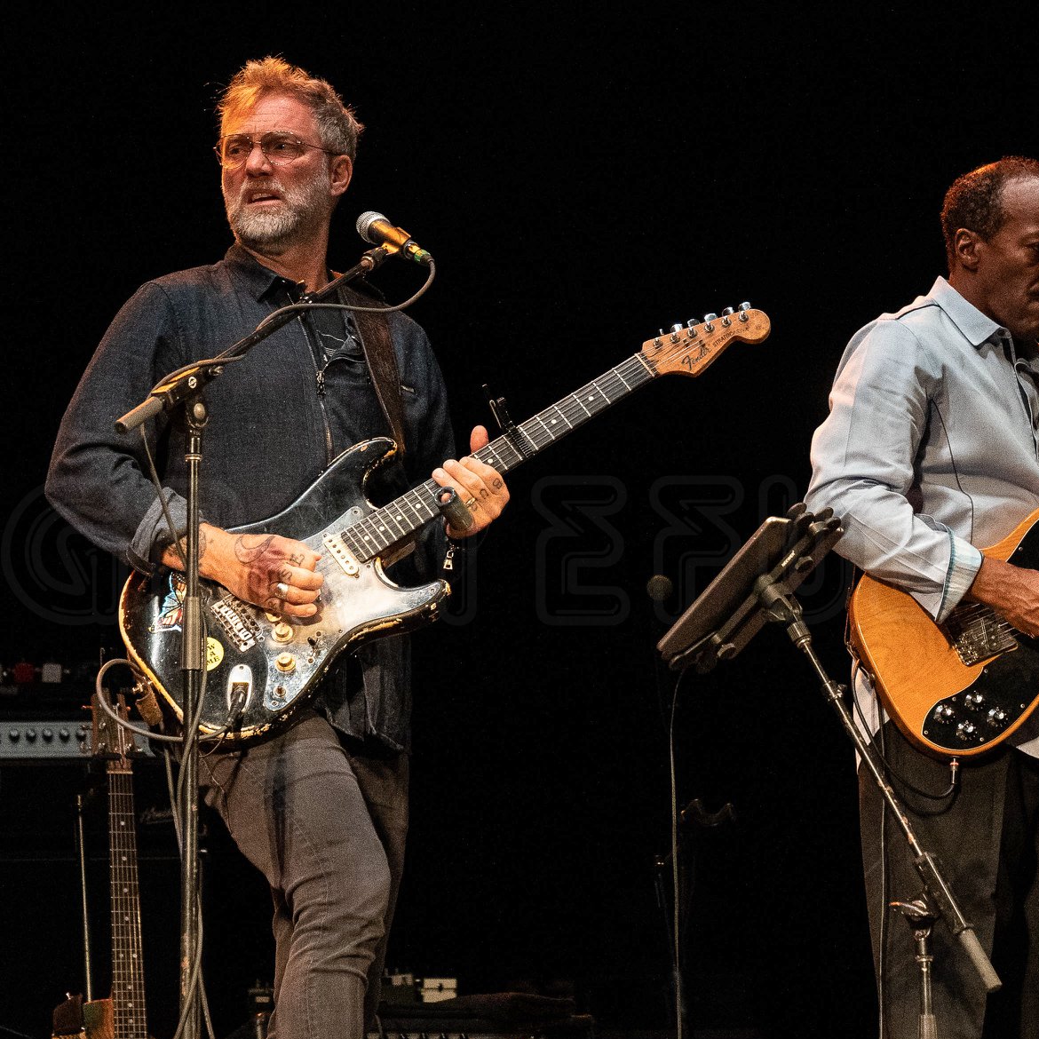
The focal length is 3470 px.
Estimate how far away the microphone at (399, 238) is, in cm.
665.6
